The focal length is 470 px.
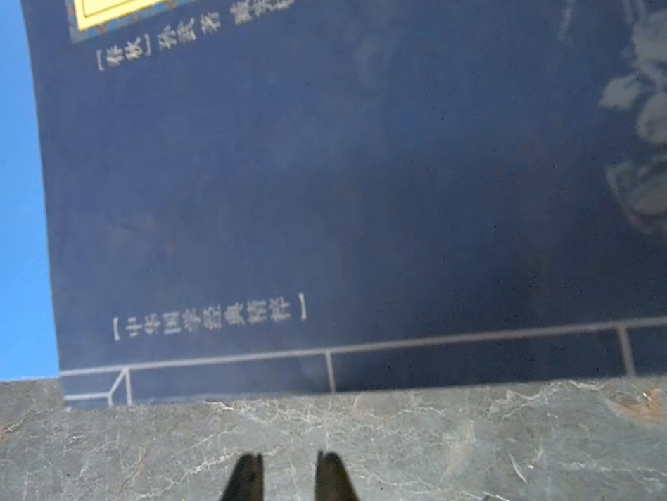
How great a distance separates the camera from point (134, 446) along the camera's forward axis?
0.938 feet

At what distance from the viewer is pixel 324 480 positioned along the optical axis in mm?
87

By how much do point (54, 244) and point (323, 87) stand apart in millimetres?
76

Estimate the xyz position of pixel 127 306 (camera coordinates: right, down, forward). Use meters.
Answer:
(-0.048, 0.012, 0.108)

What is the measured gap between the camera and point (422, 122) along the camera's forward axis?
92 millimetres

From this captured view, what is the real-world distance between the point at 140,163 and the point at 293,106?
3.9 cm

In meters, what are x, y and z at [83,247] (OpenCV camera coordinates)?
(-0.061, -0.001, 0.110)

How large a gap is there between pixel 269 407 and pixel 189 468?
6.0cm

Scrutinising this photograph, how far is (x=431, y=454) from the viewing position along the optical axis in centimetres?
24.1

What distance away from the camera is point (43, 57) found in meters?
0.111

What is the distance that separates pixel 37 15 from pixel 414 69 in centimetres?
9.6

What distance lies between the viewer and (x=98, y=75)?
4.25 inches

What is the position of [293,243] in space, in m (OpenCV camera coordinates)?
(-0.009, -0.002, 0.098)

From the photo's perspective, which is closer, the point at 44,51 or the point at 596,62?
the point at 596,62

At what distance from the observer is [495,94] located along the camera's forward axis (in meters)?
0.089

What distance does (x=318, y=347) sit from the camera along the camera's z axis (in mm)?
97

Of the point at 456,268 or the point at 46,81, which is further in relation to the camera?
the point at 46,81

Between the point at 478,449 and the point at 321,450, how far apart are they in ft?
0.250

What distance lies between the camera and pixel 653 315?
83 millimetres
